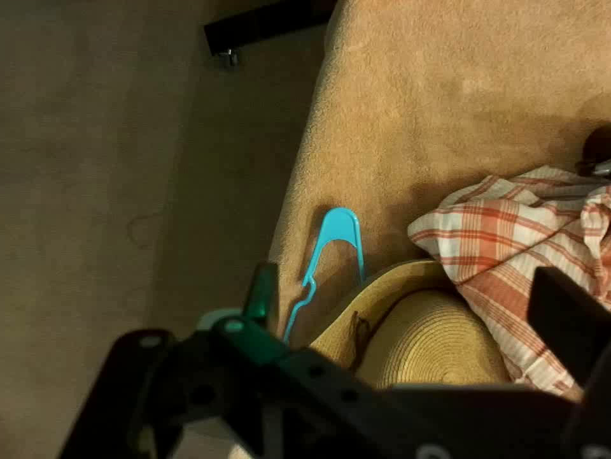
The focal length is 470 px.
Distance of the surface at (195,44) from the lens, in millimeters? 1230 millimeters
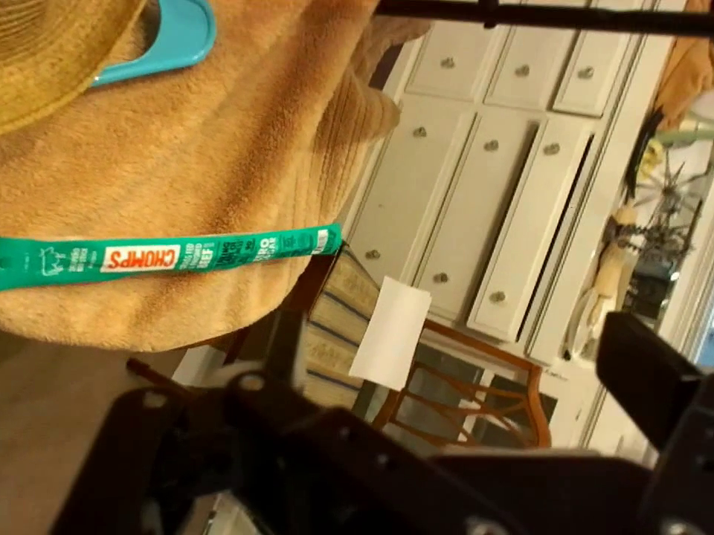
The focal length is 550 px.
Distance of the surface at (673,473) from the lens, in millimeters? 81 millimeters
